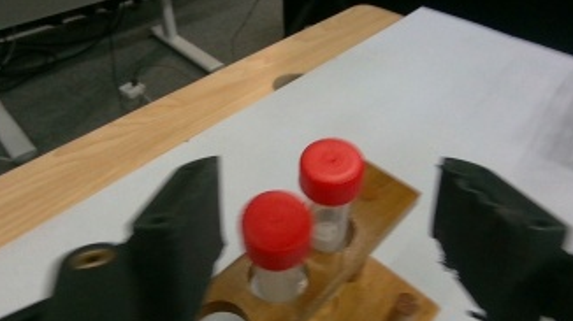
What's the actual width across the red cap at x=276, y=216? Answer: 19 millimetres
